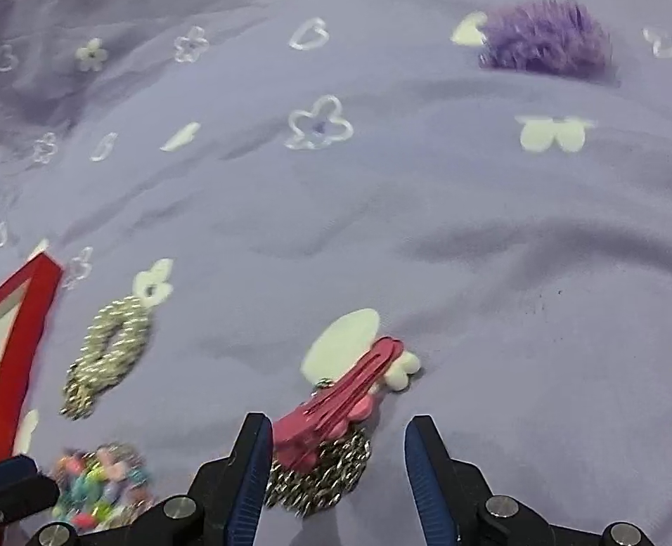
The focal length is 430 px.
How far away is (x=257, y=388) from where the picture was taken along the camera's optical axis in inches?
6.79

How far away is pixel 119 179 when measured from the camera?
14.16 inches

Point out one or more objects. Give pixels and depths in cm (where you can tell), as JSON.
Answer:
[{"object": "pearl bracelet", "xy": [112, 344]}, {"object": "purple pompom", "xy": [542, 36], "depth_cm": 19.3}, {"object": "silver chain", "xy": [326, 475]}, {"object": "tray", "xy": [7, 339]}]

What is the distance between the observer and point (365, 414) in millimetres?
137

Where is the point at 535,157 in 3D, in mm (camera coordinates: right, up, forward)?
(84, 50, 166)

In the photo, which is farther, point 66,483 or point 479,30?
point 479,30

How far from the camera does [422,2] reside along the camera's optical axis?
0.991 ft

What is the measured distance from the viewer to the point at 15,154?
46.7 centimetres

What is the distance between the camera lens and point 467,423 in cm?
12.6

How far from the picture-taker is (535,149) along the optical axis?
16.8cm

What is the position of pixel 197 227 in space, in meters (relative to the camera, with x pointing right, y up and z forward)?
(-0.085, 0.029, 0.258)

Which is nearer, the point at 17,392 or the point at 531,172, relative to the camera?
the point at 531,172

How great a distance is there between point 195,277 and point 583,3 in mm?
342

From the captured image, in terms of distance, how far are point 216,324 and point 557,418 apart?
0.511ft

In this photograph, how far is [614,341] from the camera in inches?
4.64

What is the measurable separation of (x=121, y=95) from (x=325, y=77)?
28.3 centimetres

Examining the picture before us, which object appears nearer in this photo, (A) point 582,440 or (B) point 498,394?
(A) point 582,440

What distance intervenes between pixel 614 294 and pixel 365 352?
0.09 m
